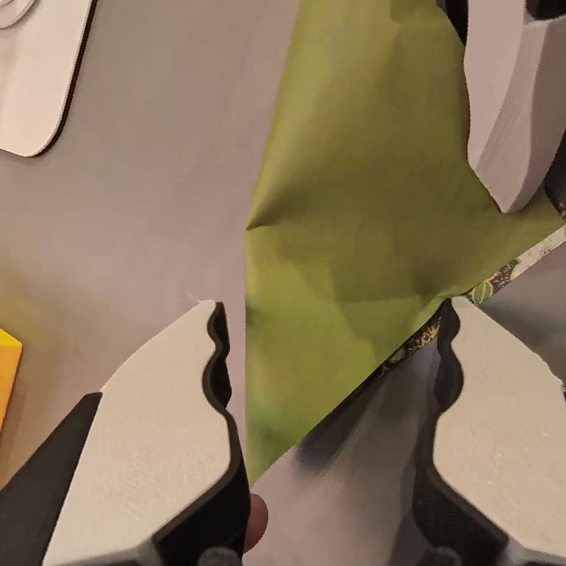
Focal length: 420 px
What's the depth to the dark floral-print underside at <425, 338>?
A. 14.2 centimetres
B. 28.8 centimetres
A
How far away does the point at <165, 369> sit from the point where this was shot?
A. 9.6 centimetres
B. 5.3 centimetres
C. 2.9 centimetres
A
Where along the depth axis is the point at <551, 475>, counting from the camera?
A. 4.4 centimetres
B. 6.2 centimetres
B
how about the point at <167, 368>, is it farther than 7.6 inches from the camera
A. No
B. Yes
A
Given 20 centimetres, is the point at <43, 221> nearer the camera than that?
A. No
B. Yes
A
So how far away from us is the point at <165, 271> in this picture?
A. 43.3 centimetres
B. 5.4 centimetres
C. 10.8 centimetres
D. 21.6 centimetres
D
